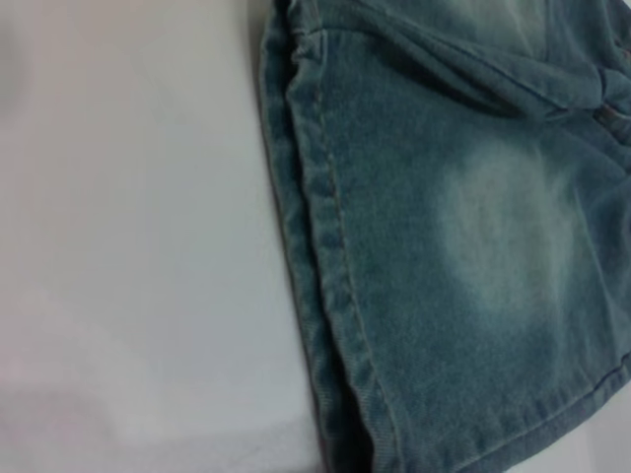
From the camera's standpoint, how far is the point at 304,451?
7.09 inches

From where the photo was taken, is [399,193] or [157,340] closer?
[157,340]

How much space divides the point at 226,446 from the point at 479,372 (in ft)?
0.444

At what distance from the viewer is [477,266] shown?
271 mm

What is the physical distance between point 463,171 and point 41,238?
19.2 centimetres

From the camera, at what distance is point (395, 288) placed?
221 mm

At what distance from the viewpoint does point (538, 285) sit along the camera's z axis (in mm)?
314

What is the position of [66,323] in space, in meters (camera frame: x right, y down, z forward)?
(-0.054, 0.019, 0.134)

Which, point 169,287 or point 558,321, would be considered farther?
point 558,321

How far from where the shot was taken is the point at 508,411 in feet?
0.877

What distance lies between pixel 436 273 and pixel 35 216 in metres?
0.159

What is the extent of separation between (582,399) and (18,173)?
12.08 inches

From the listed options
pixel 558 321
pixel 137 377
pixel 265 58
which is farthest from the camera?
pixel 558 321

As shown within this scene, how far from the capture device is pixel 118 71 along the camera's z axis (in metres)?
0.154

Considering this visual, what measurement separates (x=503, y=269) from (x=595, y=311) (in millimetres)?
117

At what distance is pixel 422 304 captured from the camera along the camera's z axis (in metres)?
0.232

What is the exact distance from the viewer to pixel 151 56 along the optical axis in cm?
16.3

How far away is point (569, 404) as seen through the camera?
31.6 centimetres

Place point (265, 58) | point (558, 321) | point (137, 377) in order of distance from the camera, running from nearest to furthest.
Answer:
point (137, 377) < point (265, 58) < point (558, 321)

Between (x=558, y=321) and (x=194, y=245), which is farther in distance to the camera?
(x=558, y=321)

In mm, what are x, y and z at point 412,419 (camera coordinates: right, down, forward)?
(36, 63, 210)

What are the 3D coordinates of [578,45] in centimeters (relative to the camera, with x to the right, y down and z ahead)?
(19.7, -14.2, 44.4)
